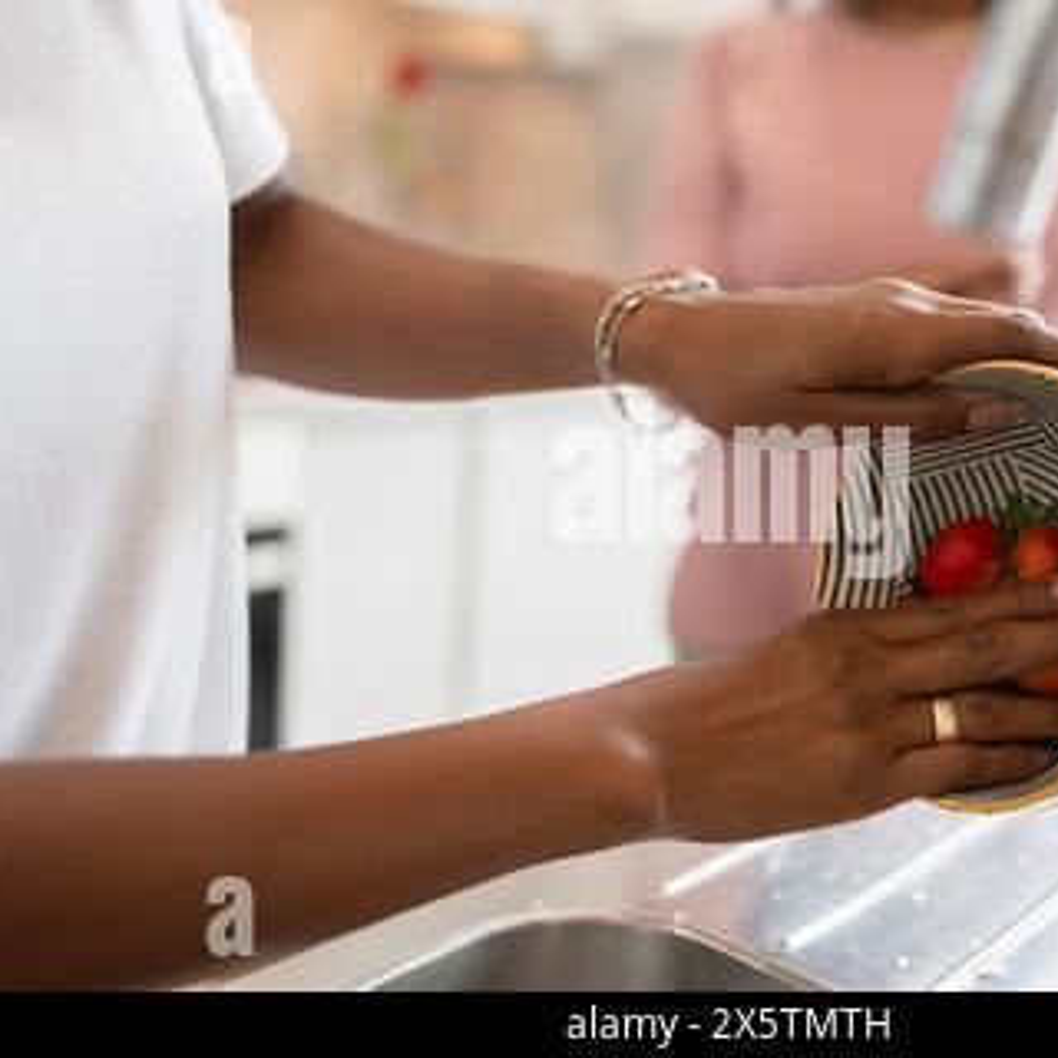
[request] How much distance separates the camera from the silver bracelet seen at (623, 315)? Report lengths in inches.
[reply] 39.1 in
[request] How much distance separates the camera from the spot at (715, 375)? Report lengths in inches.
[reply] 37.2 in
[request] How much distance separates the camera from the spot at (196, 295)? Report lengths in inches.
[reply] 38.2 in
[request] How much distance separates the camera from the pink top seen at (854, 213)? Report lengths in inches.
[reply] 60.6 in
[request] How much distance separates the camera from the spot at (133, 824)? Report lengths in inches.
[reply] 29.5 in
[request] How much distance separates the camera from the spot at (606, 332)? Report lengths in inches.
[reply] 39.4 in
